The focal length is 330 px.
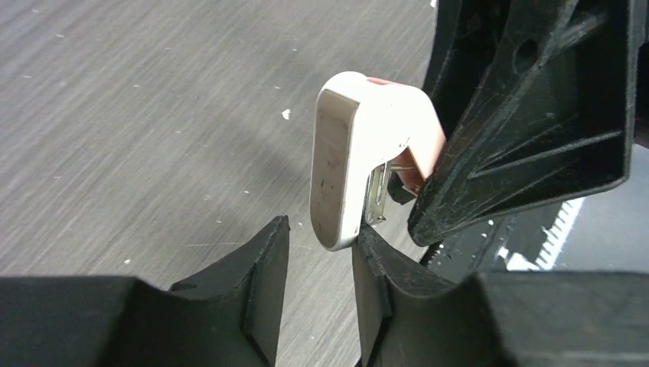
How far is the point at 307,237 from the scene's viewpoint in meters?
0.302

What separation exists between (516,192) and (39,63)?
35.1cm

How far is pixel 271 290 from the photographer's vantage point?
0.106m

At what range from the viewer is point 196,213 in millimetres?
280

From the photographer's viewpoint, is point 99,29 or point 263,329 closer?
point 263,329

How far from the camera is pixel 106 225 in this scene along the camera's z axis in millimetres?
261

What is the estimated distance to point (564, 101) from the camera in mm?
115

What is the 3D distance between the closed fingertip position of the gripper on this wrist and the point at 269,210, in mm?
154

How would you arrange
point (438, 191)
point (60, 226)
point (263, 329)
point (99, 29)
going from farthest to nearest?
point (99, 29), point (60, 226), point (438, 191), point (263, 329)

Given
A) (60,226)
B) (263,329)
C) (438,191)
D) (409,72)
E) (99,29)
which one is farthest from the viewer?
(409,72)

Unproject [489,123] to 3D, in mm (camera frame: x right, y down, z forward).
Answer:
(55, -21, 110)

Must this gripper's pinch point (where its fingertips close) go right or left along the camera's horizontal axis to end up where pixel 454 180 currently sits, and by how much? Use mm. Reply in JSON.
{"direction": "right", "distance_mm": 51}

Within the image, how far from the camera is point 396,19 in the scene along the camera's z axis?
0.363 meters

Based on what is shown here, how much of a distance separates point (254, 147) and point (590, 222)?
39.9 cm

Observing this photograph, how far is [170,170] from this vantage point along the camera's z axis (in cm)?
27.9

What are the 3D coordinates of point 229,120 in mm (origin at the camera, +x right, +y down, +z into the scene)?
(-86, -59, 299)

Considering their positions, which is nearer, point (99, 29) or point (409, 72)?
point (99, 29)

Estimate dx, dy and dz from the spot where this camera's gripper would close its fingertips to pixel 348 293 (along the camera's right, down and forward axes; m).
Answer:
(0.025, 0.081, 0.155)

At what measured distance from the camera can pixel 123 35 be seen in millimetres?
285

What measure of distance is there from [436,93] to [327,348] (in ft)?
0.795

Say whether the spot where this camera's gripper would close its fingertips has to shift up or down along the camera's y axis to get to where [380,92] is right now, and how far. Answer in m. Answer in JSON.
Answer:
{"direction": "up", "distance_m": 0.046}

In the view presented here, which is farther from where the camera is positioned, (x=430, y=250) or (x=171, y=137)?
(x=430, y=250)

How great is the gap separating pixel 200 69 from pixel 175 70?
2.1 cm

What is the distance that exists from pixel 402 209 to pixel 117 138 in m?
0.265

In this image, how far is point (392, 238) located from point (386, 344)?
0.255m

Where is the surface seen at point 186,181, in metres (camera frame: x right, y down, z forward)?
(-0.118, -0.004, 0.281)

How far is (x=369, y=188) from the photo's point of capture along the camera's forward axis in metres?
0.126
